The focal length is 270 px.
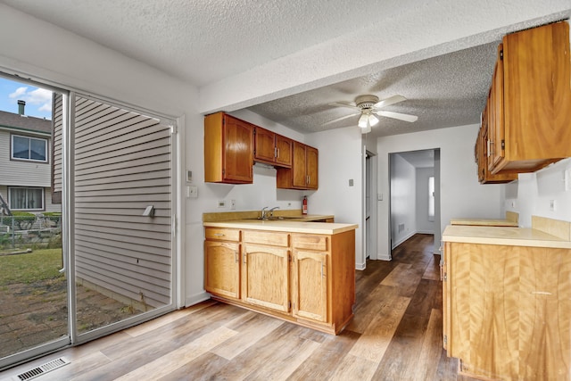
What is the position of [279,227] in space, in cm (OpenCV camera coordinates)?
(-5, 35, 256)

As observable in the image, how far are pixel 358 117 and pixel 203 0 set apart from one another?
2768mm

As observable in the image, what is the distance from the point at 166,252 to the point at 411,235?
7.55 m

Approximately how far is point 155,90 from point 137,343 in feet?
7.43

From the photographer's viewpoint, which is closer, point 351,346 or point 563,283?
point 563,283

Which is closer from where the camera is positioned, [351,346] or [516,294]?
[516,294]

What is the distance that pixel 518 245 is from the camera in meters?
1.64

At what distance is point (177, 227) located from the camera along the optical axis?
9.45ft

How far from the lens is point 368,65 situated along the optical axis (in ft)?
6.67

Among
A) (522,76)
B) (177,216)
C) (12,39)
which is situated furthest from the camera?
(177,216)

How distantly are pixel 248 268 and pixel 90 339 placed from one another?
1390 millimetres

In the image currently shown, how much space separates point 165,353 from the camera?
204 centimetres

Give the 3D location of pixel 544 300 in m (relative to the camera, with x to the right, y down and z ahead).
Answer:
(1.50, 0.63, 1.58)

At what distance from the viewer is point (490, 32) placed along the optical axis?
5.32 ft

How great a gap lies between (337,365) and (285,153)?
2.82 metres

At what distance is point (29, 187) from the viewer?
79.0 inches

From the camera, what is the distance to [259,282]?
2.71m

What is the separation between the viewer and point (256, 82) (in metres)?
2.66

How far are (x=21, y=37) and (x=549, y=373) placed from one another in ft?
12.8

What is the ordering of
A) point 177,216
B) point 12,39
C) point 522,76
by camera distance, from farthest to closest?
point 177,216 → point 12,39 → point 522,76

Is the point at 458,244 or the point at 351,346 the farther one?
the point at 351,346

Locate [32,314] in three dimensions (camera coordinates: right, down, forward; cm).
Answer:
(-198, 97, 214)

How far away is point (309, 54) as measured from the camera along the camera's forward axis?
232 cm
